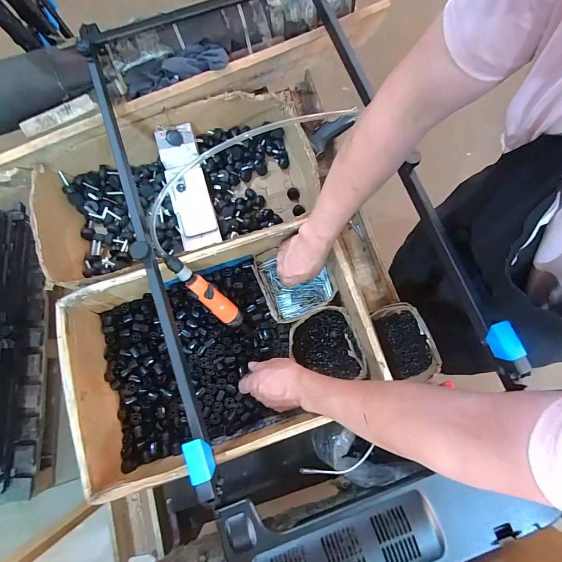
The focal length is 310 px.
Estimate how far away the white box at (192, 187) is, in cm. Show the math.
Edge pixels: (171, 126), (204, 247)
Real span ≈ 28.4 cm
Span in the image = √((204 - 171)² + (247 - 126)²) = 125 px
Distance = focal length × real span / span in the image = 310 × 28.4 / 125 = 70.4 cm
